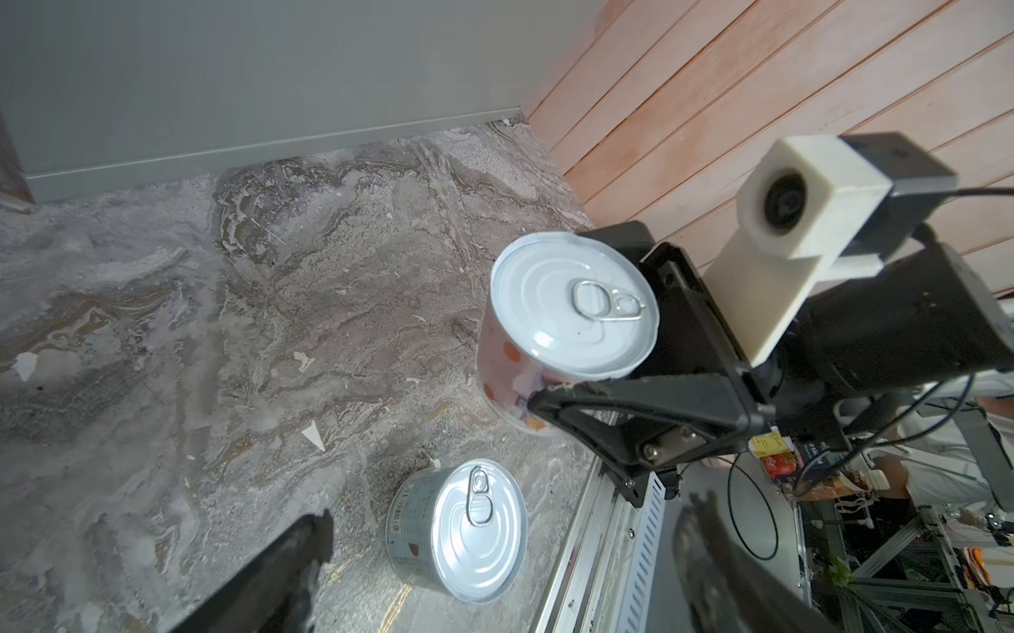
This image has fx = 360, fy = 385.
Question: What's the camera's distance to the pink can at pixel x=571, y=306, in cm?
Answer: About 15.2 cm.

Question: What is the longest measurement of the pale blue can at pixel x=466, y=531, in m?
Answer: I make the pale blue can at pixel x=466, y=531 about 0.094 m.

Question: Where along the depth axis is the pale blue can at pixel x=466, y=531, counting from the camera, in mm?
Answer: Approximately 215 mm.

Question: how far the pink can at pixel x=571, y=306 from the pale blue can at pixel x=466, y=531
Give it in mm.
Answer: I get 147 mm.

